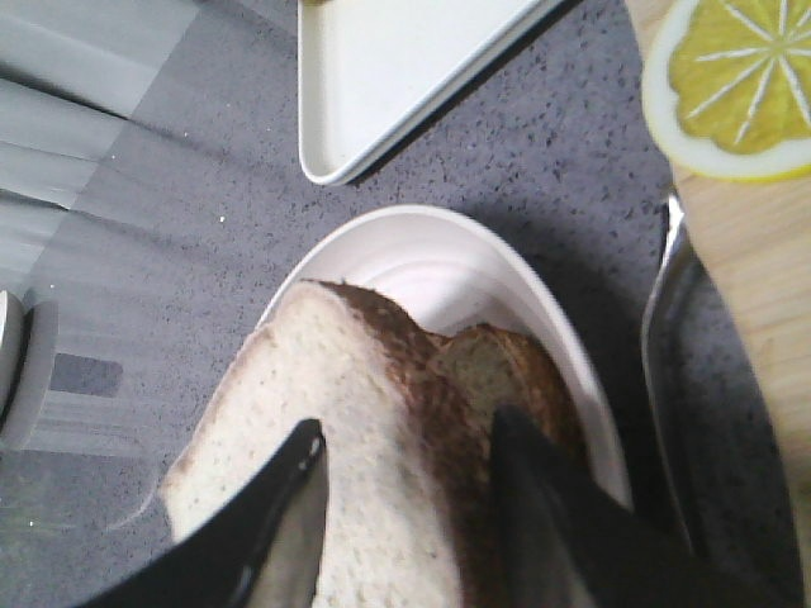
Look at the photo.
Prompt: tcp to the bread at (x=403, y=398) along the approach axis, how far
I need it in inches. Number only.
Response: 0.4

